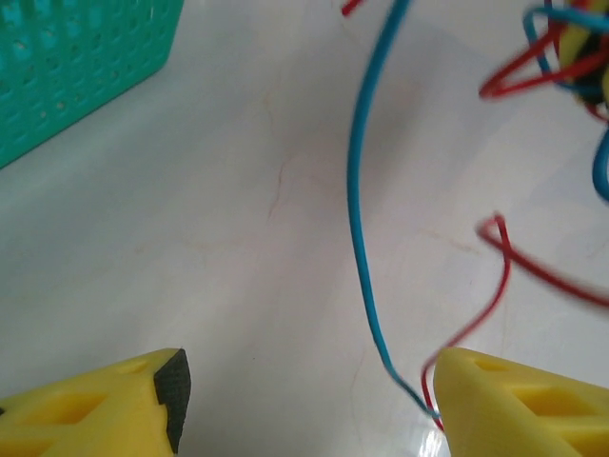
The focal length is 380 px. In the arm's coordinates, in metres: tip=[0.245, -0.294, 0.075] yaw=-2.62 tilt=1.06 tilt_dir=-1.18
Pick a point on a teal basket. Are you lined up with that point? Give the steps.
Teal basket: pixel (75, 67)
Where the gripper would land if lowered straight down: (275, 406)
Offset right in the picture ≈ -0.099 m
Offset up in the picture ≈ 0.123 m
Picture right, in the arm's axes = (cos(yaw), sin(yaw)) = (cos(-2.62), sin(-2.62)) = (-0.867, -0.498)
Picture up, in the arm's axes = (-sin(yaw), cos(yaw)) = (0.498, -0.867)
Move = offset right · picture right + offset up · picture up = -0.099 · (-0.867, -0.498) + 0.123 · (0.498, -0.867) = (0.147, -0.057) m
Goal = tip + move = (0.245, -0.294) + (0.147, -0.057) = (0.392, -0.351) m
Length of the move = √(0.147² + (-0.057)²) = 0.158 m
Lined up (within 0.02 m)? 0.158 ≥ 0.02, so no
